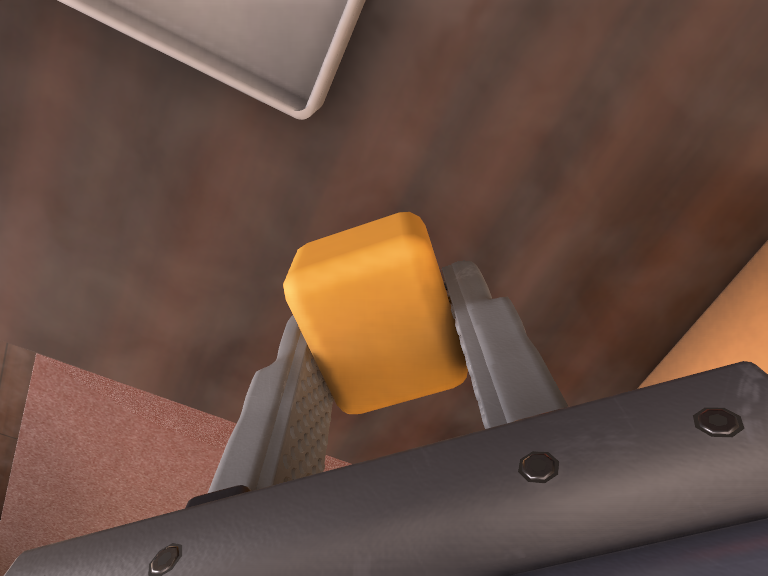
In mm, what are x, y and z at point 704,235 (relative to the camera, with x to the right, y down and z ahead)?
(151, -25, 226)

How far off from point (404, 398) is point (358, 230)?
0.159 feet

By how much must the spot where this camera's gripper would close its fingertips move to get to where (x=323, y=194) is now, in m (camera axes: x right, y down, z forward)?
(-0.028, -0.050, 0.060)

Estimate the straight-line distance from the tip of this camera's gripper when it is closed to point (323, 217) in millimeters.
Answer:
82

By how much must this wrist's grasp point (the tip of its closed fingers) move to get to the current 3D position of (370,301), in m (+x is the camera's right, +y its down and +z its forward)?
(-0.005, -0.005, -0.036)

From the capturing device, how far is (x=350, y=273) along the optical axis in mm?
118

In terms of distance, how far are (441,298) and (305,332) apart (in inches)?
1.43

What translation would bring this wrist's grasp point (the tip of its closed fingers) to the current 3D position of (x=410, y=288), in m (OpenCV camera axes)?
(0.005, -0.008, -0.037)

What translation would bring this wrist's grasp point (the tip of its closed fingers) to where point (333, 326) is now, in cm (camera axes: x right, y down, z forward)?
(-1.4, 0.2, -3.3)

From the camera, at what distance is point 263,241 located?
0.225 meters

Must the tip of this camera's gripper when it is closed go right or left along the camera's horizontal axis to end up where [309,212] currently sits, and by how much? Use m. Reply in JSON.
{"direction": "left", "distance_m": 0.035}

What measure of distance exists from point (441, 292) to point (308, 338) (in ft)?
0.120

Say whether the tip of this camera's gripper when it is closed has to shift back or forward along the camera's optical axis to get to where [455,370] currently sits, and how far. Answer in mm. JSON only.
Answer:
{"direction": "back", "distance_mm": 26}

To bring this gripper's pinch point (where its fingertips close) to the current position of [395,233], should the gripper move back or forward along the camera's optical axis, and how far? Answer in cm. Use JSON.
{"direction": "back", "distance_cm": 3.5}

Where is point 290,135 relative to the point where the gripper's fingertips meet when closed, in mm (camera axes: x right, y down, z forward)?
(-41, -73, 49)

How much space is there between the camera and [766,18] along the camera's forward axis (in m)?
0.188

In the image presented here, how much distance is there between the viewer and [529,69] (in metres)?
0.195

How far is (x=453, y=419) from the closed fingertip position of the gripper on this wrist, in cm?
14.0

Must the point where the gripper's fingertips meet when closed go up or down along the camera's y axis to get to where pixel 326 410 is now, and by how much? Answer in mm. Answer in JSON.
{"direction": "down", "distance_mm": 26}

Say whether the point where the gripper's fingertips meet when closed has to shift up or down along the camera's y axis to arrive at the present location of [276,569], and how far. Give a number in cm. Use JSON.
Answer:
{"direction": "down", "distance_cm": 2.6}
